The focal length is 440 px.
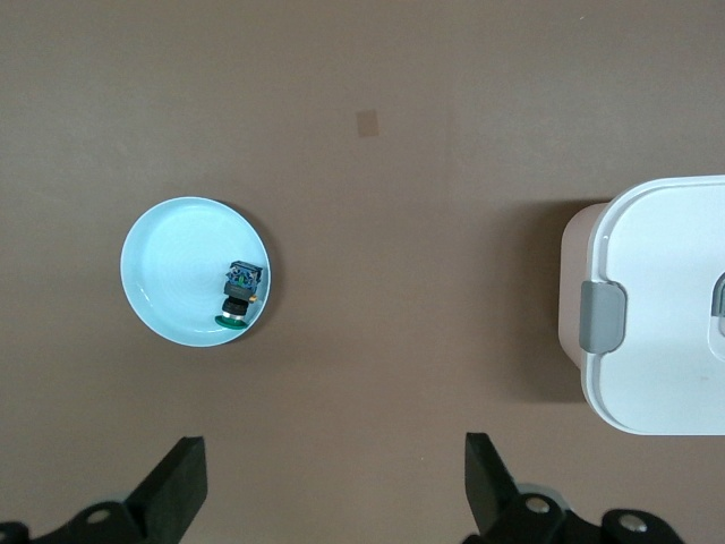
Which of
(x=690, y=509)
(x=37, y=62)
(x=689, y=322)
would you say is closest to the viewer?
(x=689, y=322)

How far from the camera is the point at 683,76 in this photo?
0.493 meters

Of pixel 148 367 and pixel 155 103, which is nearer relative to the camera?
pixel 155 103

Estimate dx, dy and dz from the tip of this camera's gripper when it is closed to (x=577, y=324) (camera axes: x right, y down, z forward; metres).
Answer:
(0.216, -0.016, 0.263)

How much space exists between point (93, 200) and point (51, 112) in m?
0.111

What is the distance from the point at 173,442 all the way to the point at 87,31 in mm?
521

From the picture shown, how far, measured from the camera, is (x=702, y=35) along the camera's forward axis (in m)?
0.485

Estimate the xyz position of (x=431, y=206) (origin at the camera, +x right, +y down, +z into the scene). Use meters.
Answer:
(0.078, -0.084, 0.527)

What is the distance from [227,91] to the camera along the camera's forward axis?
51.2cm

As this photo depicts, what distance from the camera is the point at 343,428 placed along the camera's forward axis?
0.579 m

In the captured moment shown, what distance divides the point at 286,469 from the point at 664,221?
525mm

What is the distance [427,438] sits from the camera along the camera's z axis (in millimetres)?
577

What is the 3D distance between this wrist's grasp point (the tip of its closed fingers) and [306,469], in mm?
476

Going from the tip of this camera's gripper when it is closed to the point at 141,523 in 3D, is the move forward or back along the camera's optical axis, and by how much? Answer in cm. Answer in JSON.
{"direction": "back", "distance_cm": 5.6}

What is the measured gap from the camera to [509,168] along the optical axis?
516mm

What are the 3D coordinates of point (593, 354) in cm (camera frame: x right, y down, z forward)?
(20.6, 7.0, 39.6)

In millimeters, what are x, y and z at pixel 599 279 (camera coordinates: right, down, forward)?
(206, 2, 386)

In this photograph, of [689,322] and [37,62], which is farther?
[37,62]

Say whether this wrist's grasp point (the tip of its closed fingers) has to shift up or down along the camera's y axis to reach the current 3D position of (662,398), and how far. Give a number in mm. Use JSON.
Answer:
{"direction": "down", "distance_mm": 48}

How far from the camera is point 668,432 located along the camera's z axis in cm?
40.0

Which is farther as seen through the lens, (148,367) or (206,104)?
(148,367)

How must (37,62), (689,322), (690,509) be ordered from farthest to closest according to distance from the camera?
(690,509)
(37,62)
(689,322)

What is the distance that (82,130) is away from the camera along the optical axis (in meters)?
0.526

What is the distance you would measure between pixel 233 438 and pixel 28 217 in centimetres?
38.3

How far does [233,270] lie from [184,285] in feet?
0.258

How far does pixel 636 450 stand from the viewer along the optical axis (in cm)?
57.0

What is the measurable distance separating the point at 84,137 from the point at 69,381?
318 mm
